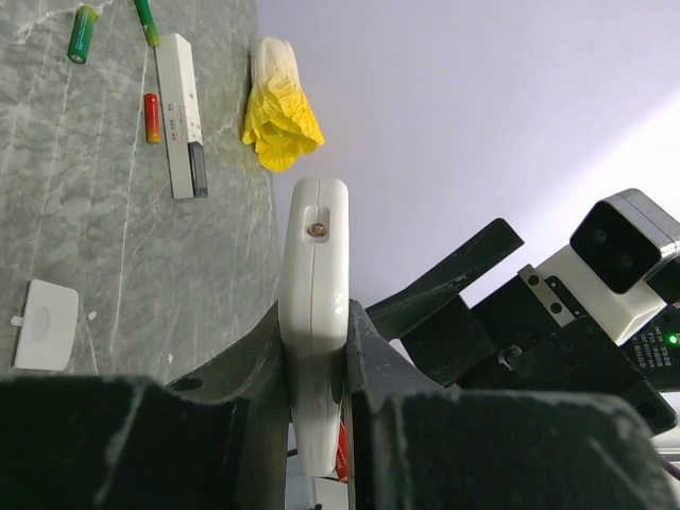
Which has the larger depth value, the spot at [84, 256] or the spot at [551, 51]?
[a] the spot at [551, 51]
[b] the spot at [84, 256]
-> [a]
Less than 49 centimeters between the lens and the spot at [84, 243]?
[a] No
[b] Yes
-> [b]
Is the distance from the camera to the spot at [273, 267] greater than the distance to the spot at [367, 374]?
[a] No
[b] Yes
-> [b]
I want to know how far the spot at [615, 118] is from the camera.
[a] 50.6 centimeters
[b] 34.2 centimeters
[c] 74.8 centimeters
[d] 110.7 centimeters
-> [c]
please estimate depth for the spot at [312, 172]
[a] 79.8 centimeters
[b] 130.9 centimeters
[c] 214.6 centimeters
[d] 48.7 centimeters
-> [a]
